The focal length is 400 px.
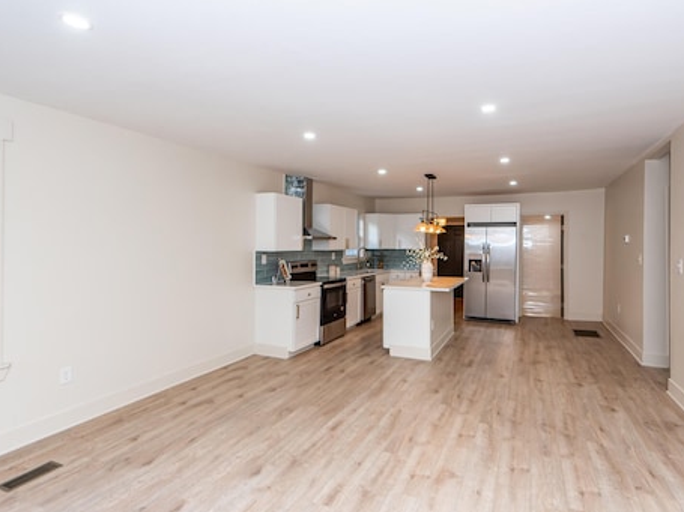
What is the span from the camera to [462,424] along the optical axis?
3.06 meters

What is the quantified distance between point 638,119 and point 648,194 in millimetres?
1600

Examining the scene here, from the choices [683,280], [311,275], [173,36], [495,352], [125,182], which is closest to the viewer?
[173,36]

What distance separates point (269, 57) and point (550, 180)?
5175 mm

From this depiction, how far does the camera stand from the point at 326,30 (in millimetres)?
1967

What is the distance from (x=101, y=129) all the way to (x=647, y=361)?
5.90 m

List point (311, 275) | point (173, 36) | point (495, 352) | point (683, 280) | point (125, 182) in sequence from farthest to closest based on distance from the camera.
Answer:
point (311, 275) > point (495, 352) > point (125, 182) > point (683, 280) > point (173, 36)

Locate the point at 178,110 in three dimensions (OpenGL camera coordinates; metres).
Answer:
(-1.20, 1.09, -3.25)

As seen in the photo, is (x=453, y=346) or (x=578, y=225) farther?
(x=578, y=225)

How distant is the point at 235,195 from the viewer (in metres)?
5.03

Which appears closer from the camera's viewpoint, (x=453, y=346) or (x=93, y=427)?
(x=93, y=427)

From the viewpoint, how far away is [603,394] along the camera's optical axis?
345cm

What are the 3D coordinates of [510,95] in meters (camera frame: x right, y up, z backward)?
(1.15, 1.09, -2.63)

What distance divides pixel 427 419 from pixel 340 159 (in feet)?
10.0

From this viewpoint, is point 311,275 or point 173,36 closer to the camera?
point 173,36

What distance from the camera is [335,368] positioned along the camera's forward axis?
4.61m

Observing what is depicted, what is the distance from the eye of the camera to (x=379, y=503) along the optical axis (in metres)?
2.14

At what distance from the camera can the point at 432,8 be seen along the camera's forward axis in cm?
172

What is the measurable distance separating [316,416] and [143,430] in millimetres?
1293

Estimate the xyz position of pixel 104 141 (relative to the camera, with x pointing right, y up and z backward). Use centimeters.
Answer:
(-194, 94, -367)

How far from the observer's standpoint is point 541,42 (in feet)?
6.35

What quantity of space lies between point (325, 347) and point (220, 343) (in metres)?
1.40

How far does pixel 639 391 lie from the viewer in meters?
3.47
